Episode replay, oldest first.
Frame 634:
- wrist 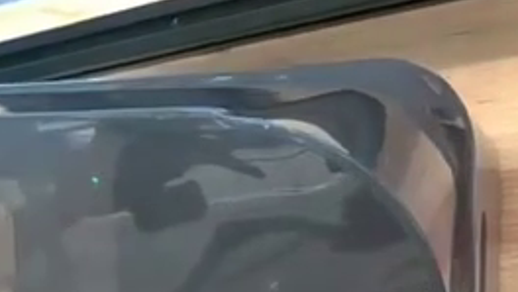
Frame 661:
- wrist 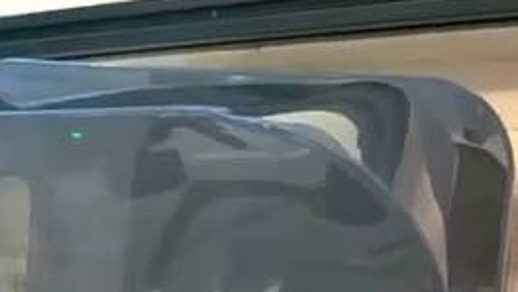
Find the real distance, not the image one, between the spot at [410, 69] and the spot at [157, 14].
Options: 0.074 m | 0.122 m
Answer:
0.122 m
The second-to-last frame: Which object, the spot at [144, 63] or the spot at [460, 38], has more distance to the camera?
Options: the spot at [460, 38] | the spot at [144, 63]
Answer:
the spot at [144, 63]
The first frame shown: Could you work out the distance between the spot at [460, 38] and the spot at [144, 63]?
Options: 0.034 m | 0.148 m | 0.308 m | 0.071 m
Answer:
0.148 m
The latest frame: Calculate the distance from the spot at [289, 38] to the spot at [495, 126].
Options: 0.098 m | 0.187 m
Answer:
0.098 m
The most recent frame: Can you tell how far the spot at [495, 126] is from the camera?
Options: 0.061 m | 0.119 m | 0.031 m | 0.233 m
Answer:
0.233 m
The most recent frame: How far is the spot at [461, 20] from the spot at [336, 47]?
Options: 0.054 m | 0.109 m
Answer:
0.054 m
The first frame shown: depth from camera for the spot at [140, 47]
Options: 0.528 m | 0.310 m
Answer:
0.310 m
